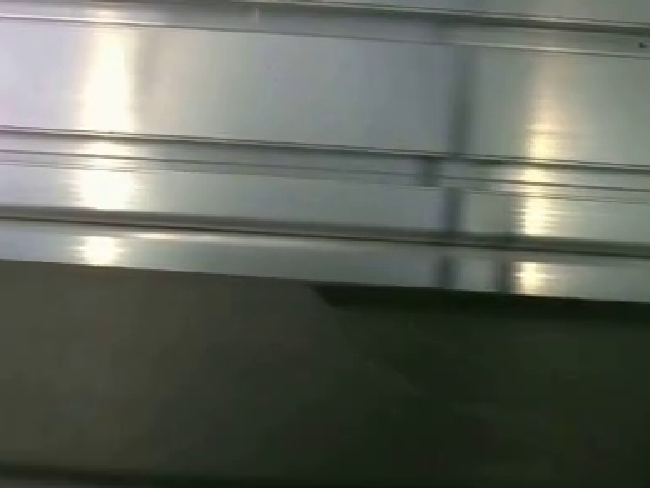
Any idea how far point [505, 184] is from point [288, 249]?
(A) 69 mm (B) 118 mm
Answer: (A)
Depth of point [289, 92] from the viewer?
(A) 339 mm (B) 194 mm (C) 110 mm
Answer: (B)
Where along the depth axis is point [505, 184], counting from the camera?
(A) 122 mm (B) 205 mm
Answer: (B)
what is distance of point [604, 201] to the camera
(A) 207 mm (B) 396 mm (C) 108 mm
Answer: (A)
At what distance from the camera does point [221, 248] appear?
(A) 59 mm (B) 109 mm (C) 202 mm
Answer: (C)
